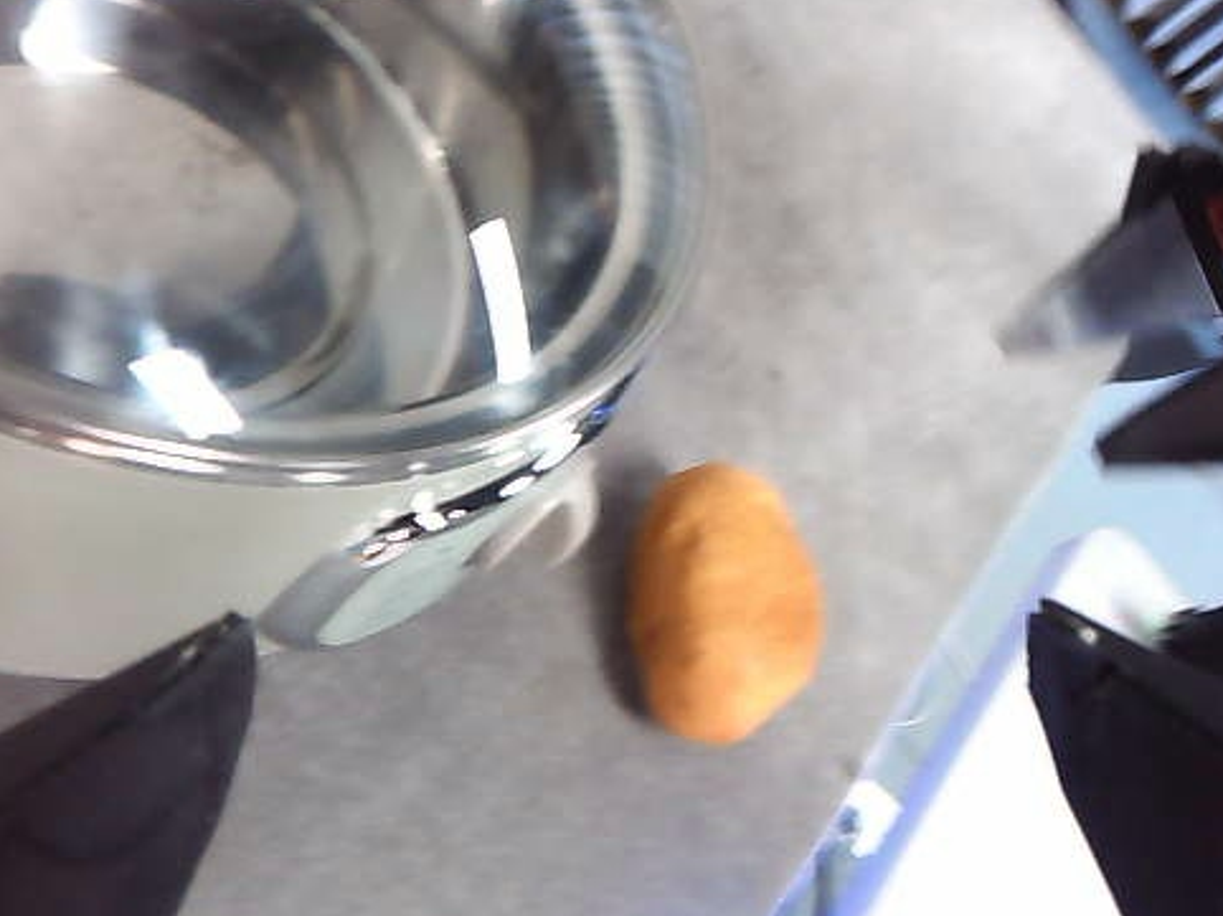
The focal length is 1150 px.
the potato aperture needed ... 0.066 m
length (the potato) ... 0.094 m
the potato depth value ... 0.374 m
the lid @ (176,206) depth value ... 0.335 m
